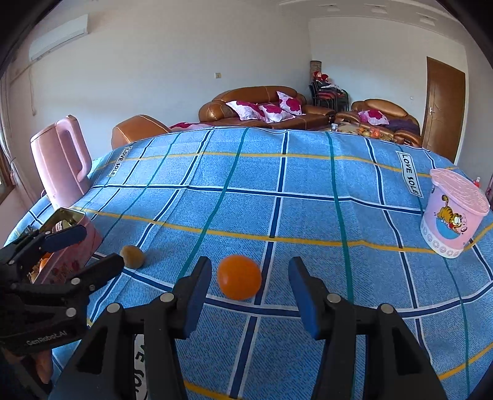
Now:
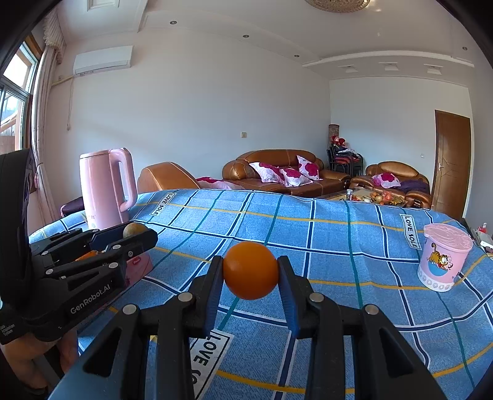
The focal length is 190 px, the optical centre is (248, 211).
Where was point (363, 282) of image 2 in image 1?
[352, 241]
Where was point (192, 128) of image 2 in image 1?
[162, 76]
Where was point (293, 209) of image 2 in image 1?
[261, 143]
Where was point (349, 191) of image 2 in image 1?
[334, 125]
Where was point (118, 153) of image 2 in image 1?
[63, 122]
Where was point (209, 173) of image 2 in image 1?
[184, 118]
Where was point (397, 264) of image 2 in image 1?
[395, 213]
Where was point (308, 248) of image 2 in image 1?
[279, 192]
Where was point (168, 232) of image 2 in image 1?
[122, 192]
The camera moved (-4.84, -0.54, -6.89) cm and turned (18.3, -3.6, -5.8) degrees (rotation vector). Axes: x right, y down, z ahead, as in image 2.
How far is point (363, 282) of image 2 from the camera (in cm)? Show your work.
In image 1: (352, 241)
Lens distortion: too large to triangulate
Depth by eye ≈ 21.9 cm
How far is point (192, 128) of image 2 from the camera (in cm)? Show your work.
In image 1: (162, 76)
Lens distortion: too large to triangulate
Depth by eye ≈ 227.4 cm
